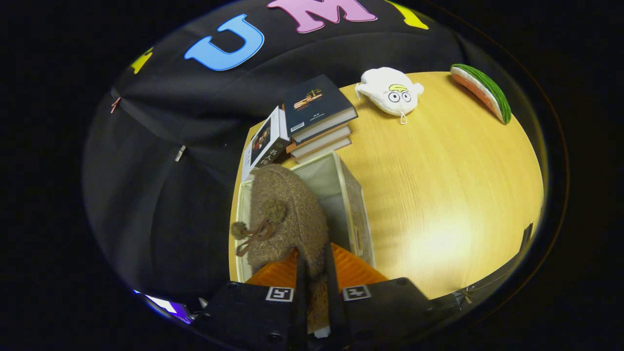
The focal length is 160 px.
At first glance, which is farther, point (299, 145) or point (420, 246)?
point (299, 145)

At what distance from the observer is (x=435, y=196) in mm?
257

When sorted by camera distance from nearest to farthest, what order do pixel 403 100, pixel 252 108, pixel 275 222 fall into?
pixel 275 222 < pixel 403 100 < pixel 252 108

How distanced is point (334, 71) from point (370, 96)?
35.0 cm

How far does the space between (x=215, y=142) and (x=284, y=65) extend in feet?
2.075

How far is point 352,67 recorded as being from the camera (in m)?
0.515

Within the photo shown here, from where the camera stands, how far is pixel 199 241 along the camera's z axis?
0.664 metres

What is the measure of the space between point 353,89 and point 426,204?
54.1 centimetres

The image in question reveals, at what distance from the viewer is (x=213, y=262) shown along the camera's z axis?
2.205ft

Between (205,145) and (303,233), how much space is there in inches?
38.64

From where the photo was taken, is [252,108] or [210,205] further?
[210,205]

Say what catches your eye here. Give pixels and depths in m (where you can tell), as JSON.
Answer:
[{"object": "watermelon-slice plush", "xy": [482, 92]}, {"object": "open storage box", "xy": [353, 204]}, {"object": "brown cord", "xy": [261, 228]}, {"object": "brown fuzzy shoe", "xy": [287, 219], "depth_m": 0.135}]

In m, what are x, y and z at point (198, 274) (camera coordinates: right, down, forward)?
(-0.654, 0.589, 0.549)

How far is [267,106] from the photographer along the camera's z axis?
2.212 feet

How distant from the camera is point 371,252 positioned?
25.9 cm

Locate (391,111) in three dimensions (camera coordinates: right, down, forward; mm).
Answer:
(194, -208, 341)

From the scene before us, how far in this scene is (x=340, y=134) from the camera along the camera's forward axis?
1.210 feet

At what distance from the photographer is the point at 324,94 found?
1.209 ft
